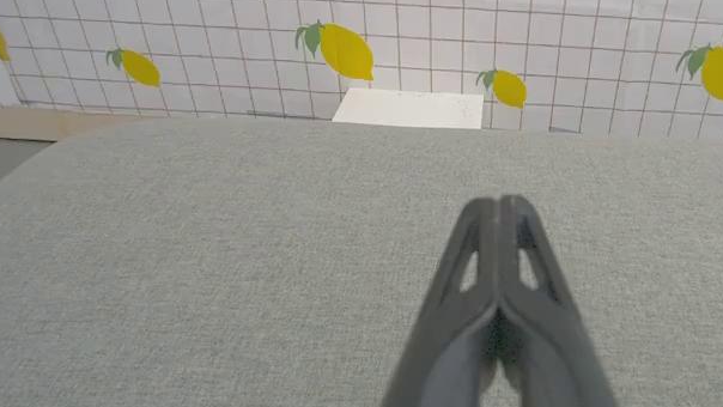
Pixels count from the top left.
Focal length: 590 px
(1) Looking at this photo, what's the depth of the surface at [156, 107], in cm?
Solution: About 107.5 centimetres
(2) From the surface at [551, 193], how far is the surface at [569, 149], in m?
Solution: About 0.067 metres
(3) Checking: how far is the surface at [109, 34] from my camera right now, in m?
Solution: About 1.003 metres
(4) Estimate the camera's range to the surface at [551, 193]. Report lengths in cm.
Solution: About 33.9 centimetres
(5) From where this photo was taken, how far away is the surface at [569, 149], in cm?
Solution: About 38.9 centimetres
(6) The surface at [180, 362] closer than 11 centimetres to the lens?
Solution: No
